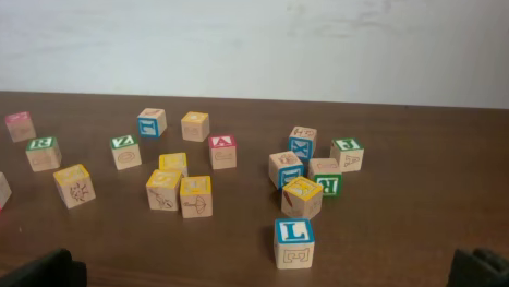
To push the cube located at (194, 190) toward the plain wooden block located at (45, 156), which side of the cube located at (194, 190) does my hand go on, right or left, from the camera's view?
Right.

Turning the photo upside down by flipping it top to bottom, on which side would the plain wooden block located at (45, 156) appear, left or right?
Left.

